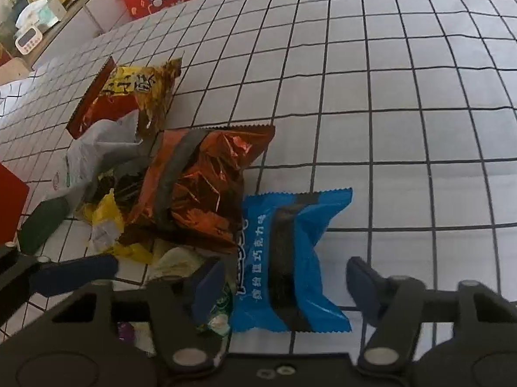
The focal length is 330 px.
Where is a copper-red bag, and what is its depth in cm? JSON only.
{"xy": [190, 199], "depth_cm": 17.5}
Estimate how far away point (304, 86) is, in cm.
26.2
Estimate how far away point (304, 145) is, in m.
0.231
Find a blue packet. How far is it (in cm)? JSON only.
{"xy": [280, 285], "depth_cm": 14.5}
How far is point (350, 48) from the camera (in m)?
0.273
